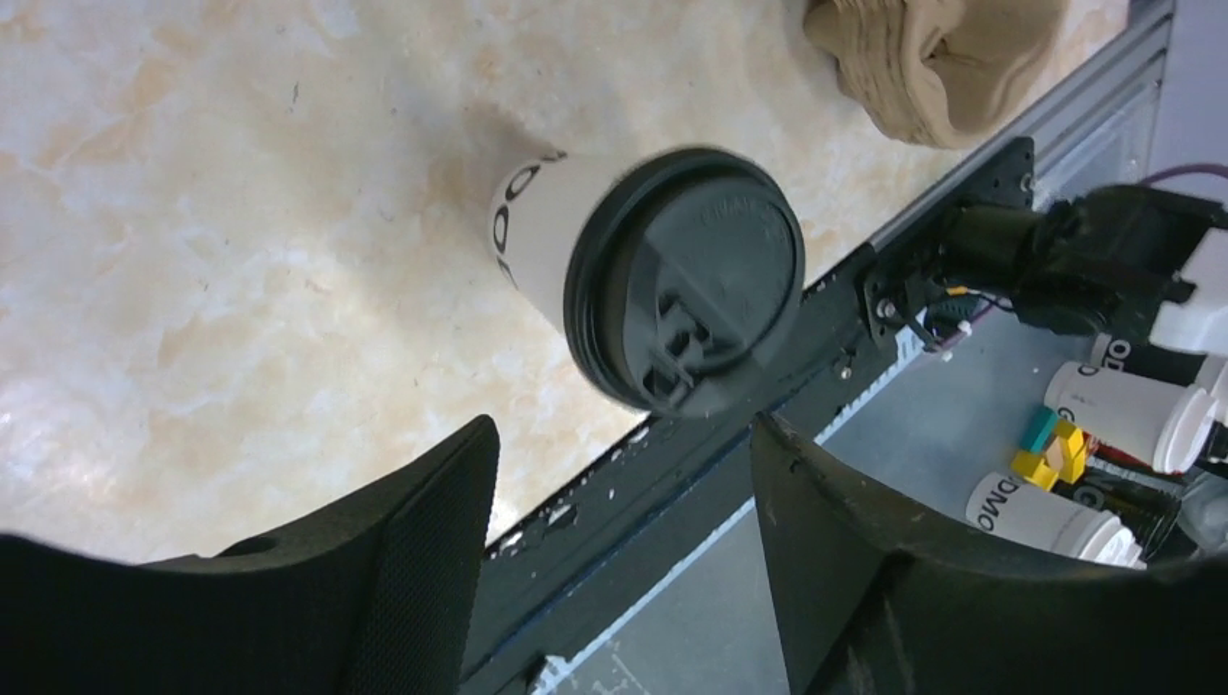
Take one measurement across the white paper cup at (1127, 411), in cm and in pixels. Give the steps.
Physical size ≈ 7.5 cm
Endpoints: (1110, 444), (1146, 378)
Size in the image = √((1146 - 1110)² + (444 - 378)²) = 75 px
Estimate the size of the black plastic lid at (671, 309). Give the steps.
Physical size ≈ 8.3 cm
Endpoints: (626, 401), (745, 161)
Size in the image = √((745 - 626)² + (401 - 161)²) = 268 px
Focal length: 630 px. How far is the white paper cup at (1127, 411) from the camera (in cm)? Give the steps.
Distance = focal length · physical size / size in the image = 630 · 7.5 / 75 = 63.0 cm
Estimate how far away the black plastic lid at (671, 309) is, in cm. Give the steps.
Distance = focal length · physical size / size in the image = 630 · 8.3 / 268 = 19.5 cm
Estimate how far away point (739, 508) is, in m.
0.447
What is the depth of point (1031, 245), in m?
0.403
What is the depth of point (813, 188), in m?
0.379
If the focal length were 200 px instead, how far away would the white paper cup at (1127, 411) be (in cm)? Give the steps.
Distance = focal length · physical size / size in the image = 200 · 7.5 / 75 = 20.0 cm
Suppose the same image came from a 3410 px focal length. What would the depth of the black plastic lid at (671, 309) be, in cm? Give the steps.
Distance = focal length · physical size / size in the image = 3410 · 8.3 / 268 = 105.6 cm
